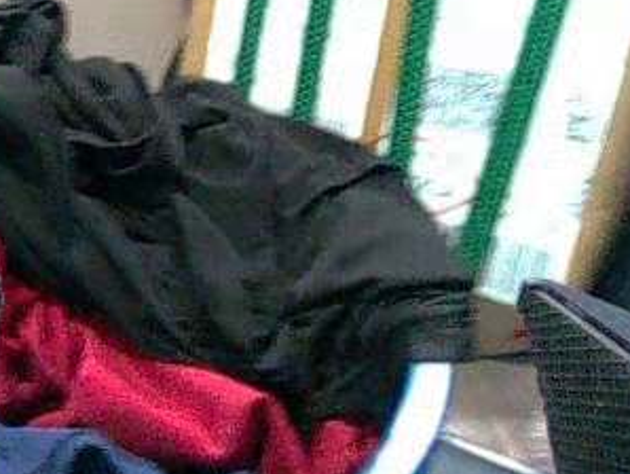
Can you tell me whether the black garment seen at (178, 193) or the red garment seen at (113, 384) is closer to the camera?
When the black garment seen at (178, 193) and the red garment seen at (113, 384) are compared by distance to the camera, the closer is the red garment.
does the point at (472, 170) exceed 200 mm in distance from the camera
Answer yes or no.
Yes.
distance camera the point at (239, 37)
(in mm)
The point at (239, 37) lies at roughly 454 mm from the camera.
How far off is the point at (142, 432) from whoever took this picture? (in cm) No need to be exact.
Measured from the camera, the point at (142, 432) is 32 cm away.
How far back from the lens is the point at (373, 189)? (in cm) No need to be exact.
The point at (373, 189) is at a depth of 39 cm.
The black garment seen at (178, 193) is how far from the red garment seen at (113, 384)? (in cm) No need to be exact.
The real-world distance between the red garment seen at (113, 384) and the black garment seen at (178, 193) is approximately 9 cm.
